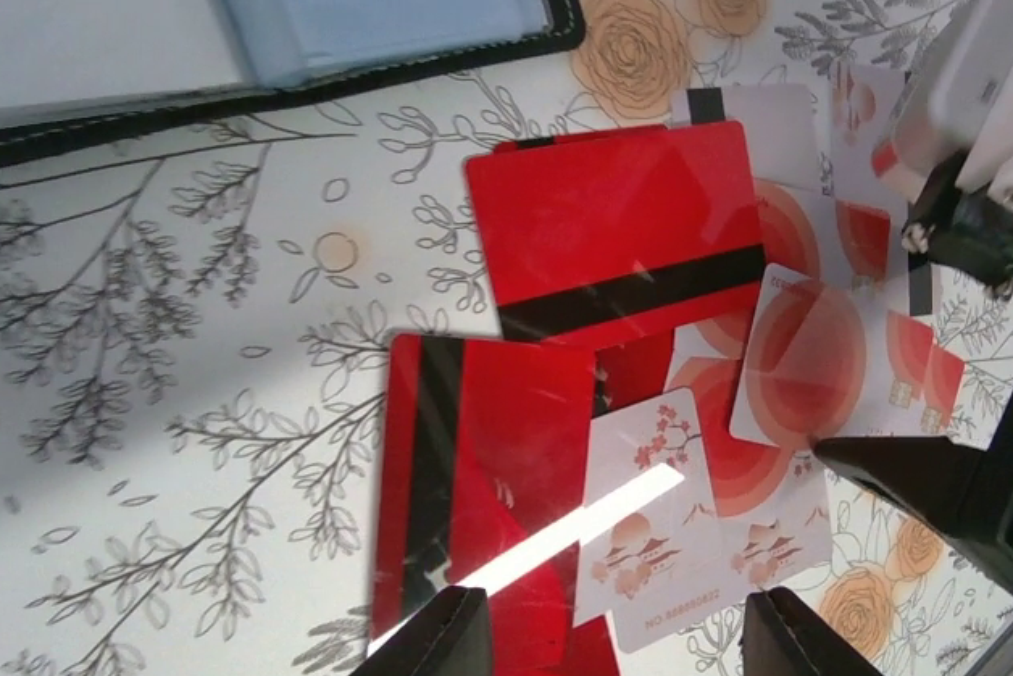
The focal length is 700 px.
What's the camera depth reading for the red card at x=616, y=213? Round it. Answer in a sentence. The range from the camera to the red card at x=616, y=213 is 7 inches.
How wide must the gripper open to fit around the red card at x=616, y=213? Round it. Answer in a sentence. The estimated width of the red card at x=616, y=213 is 2 inches.
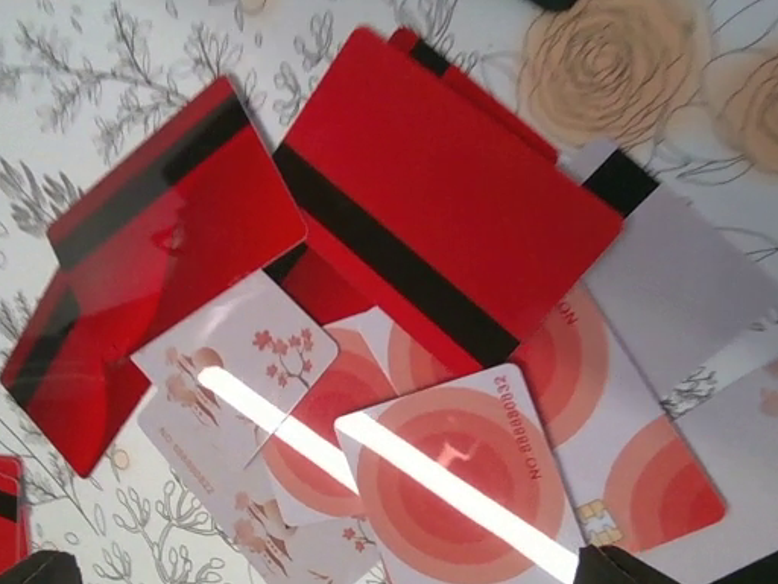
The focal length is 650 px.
What's the camera depth reading for the red card at x=453, y=225? Round it. Answer in a sentence. The range from the camera to the red card at x=453, y=225 is 7 inches.
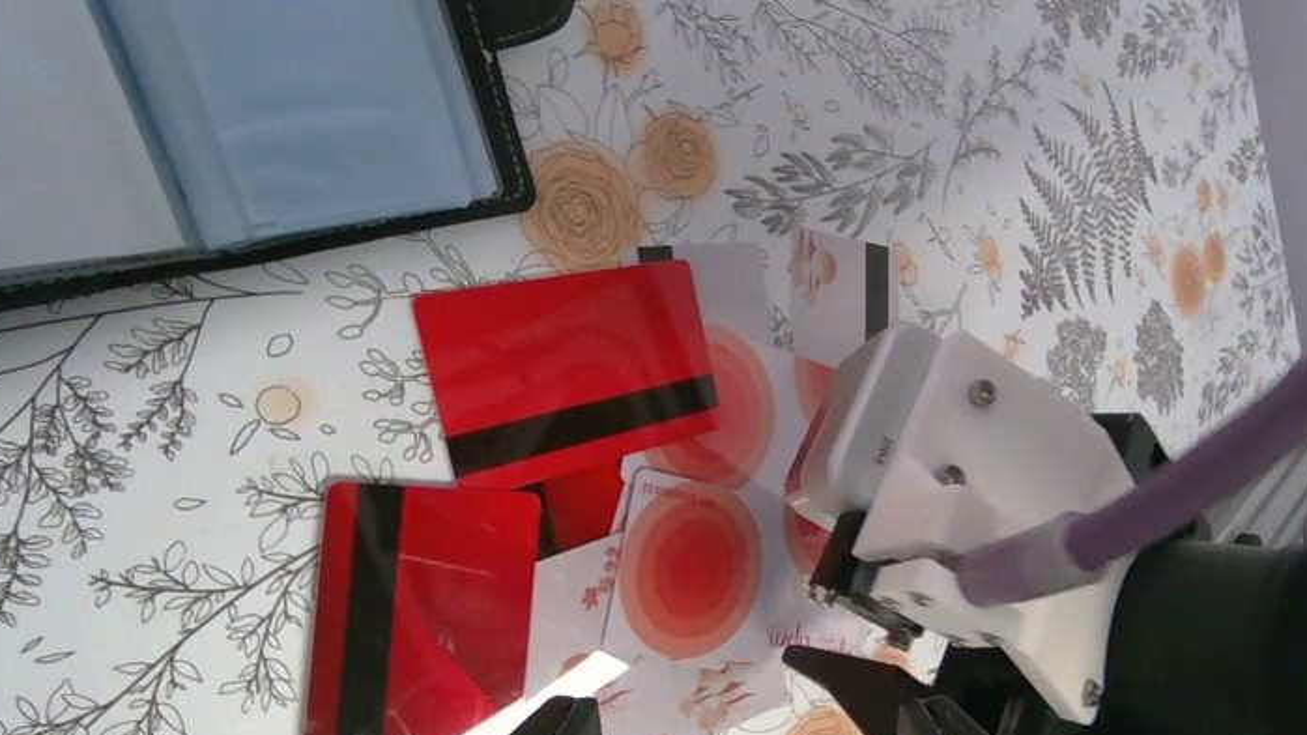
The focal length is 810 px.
What's the camera depth reading for the red card at x=567, y=356? Round it. Answer in a sentence. The range from the camera to the red card at x=567, y=356 is 9 inches.
